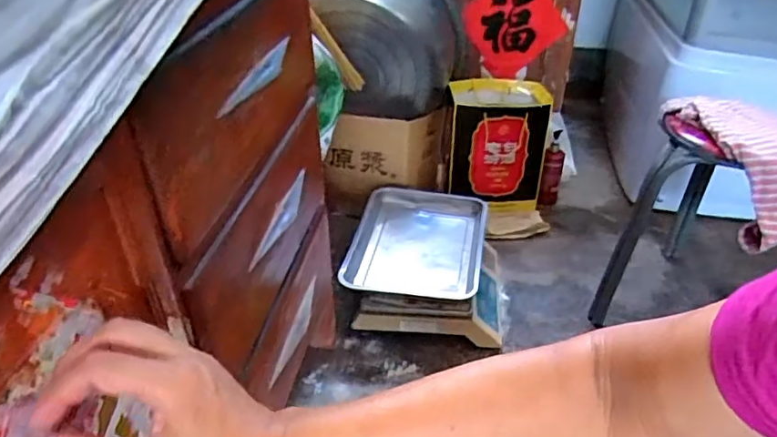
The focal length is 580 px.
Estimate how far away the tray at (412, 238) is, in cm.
129.6
